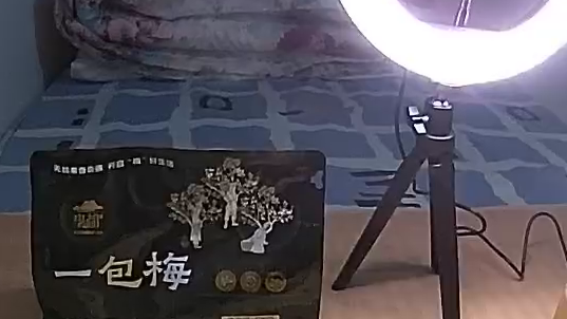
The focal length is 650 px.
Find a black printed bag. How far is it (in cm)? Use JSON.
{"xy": [150, 246], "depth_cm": 51.9}
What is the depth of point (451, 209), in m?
0.520
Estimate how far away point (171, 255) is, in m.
0.521
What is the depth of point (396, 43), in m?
0.444
